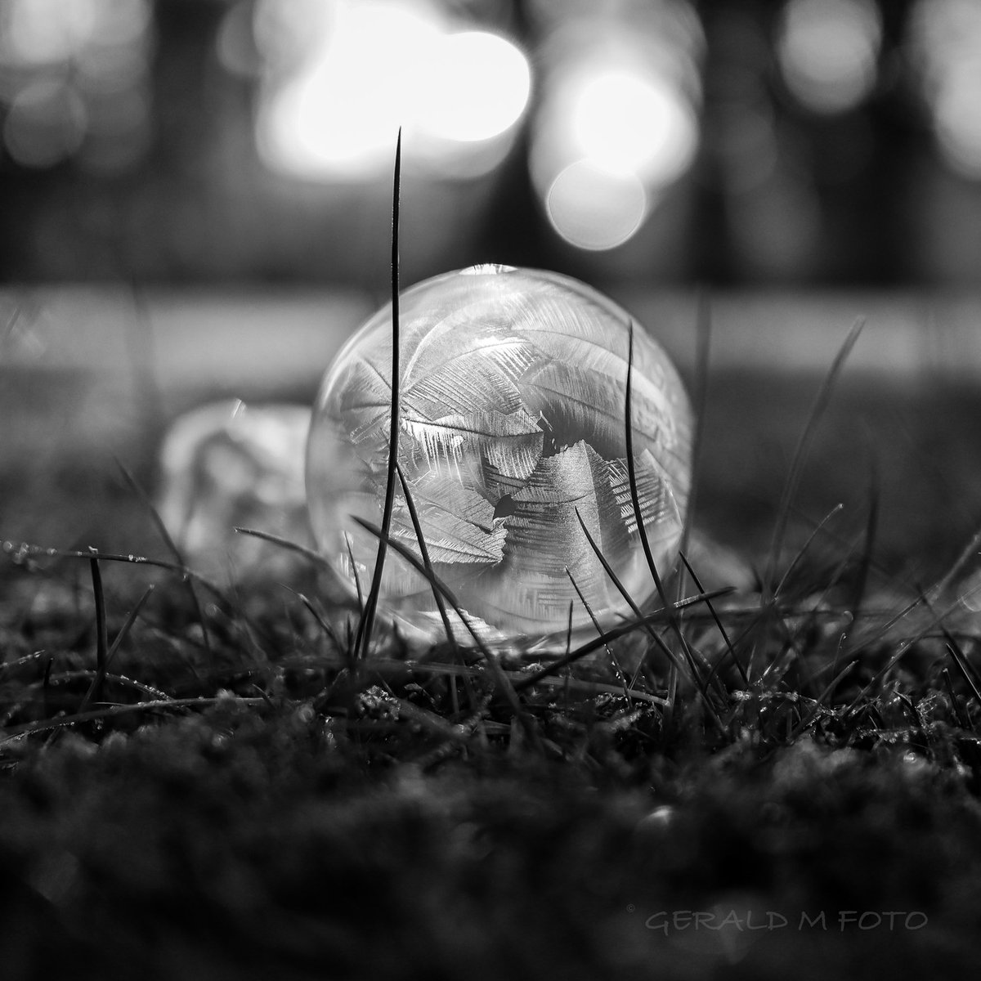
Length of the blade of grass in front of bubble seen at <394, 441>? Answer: I make the blade of grass in front of bubble seen at <394, 441> about 2.7 inches.
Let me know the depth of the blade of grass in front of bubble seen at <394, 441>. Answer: The blade of grass in front of bubble seen at <394, 441> sits about 7.8 inches away.
